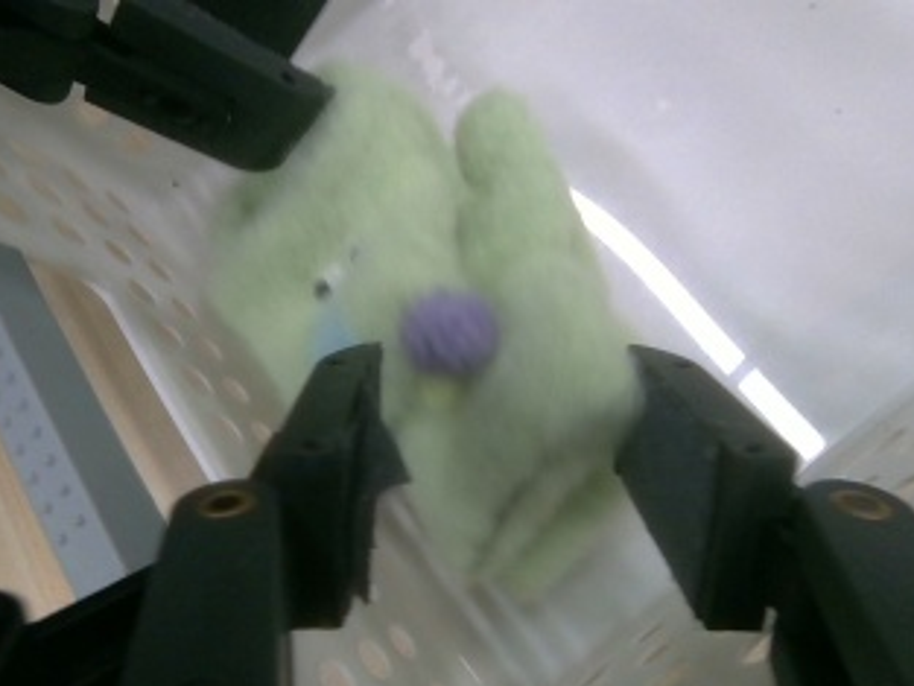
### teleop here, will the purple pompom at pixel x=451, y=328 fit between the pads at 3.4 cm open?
yes

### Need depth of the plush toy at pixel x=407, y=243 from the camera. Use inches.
Depth: 4.0 in.

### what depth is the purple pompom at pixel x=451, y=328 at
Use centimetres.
I'd say 9.4 cm.

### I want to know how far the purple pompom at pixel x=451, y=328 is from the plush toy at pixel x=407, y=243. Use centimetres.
Approximately 1.8 cm.

